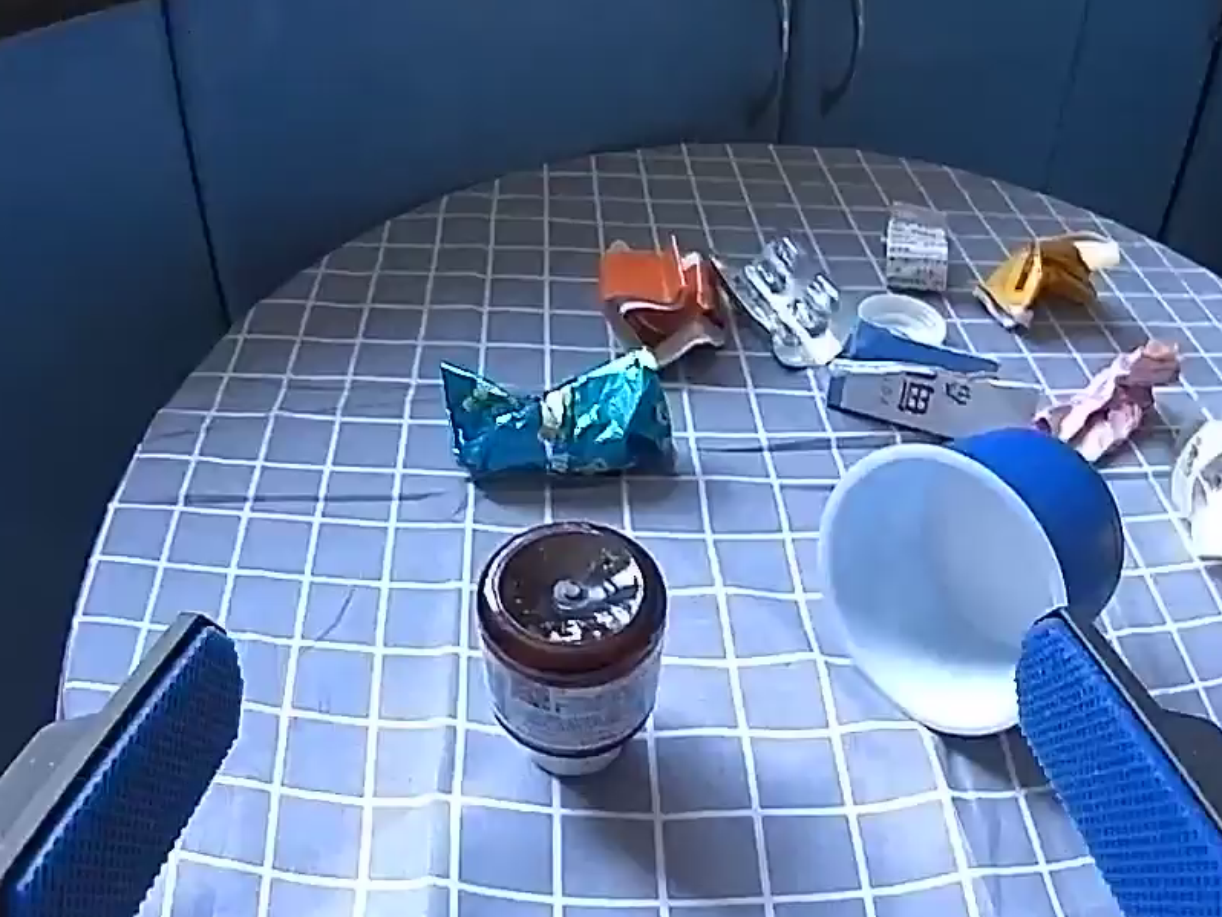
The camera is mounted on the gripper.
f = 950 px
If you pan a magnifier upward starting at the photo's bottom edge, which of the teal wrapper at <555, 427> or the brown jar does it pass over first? the brown jar
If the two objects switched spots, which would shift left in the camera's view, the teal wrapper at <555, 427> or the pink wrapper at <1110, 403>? the pink wrapper
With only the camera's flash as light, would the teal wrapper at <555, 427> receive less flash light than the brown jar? yes
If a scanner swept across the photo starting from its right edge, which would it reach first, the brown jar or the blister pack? the blister pack
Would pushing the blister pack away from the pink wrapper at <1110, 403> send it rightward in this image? no
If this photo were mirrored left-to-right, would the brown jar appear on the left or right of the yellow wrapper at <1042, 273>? right
